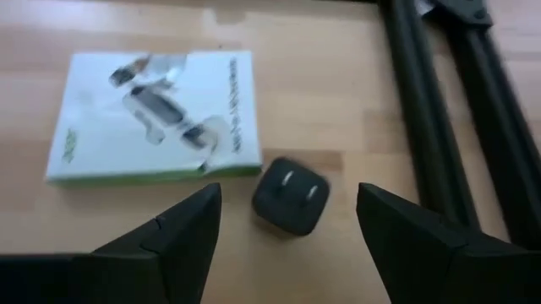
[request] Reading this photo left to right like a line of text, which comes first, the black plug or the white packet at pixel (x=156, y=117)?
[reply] the white packet
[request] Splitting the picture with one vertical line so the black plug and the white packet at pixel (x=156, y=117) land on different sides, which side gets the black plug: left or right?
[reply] right
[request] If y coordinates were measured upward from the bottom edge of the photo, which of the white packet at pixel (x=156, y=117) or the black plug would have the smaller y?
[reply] the black plug
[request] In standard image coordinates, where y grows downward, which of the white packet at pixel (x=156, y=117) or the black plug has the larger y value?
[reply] the black plug
